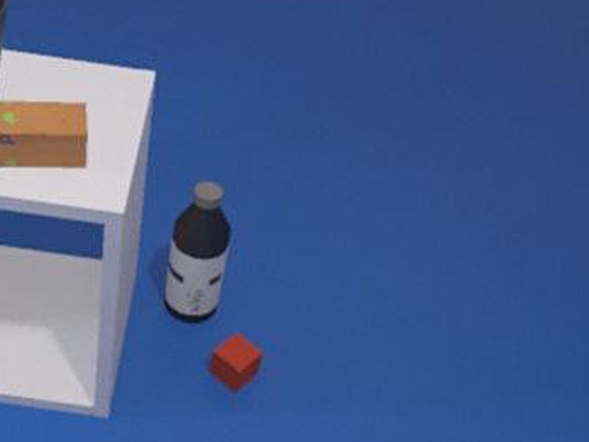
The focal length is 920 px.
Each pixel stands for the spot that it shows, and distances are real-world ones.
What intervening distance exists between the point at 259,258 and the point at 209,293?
14.4 centimetres

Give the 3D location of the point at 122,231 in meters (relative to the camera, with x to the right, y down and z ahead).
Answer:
(-0.148, 0.009, 0.784)

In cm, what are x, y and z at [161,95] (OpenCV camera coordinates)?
(-20.2, -19.1, 140.0)

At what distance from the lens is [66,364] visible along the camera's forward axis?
3.211 ft

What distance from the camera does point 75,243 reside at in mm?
1137

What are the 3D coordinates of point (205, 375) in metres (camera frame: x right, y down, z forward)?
(-0.099, 0.173, 1.025)

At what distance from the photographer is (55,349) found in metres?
0.99

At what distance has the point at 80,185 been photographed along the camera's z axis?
780 mm

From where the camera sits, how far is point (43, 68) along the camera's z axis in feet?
2.94

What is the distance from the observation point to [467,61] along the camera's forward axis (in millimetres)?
1629

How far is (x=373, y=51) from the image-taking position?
5.251 feet

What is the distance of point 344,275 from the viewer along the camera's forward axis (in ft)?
3.89

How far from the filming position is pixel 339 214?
50.04 inches
